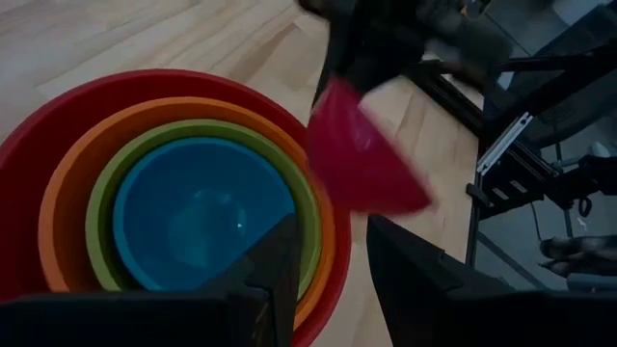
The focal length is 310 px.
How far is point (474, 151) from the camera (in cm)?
69.2
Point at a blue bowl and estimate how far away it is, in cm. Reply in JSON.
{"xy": [204, 197], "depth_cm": 32.4}
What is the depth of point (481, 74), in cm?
20.3
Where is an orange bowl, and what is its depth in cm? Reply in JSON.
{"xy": [69, 274], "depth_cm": 20.0}
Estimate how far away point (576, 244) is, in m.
1.527
